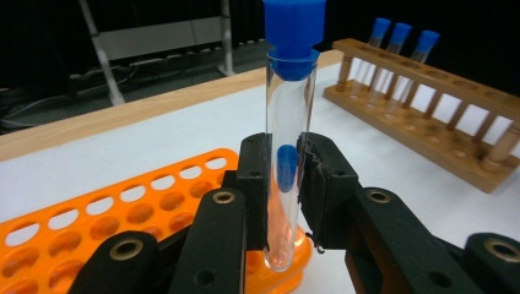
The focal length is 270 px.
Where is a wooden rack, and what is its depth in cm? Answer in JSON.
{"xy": [481, 162], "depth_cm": 27.7}
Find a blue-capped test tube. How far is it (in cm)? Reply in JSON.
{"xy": [294, 17], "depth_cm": 5.5}
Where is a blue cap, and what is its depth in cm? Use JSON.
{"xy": [428, 38], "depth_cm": 28.3}
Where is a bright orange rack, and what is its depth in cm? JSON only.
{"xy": [53, 237], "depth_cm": 16.7}
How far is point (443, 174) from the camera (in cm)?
28.9
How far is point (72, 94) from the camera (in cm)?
138.3
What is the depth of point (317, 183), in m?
0.082
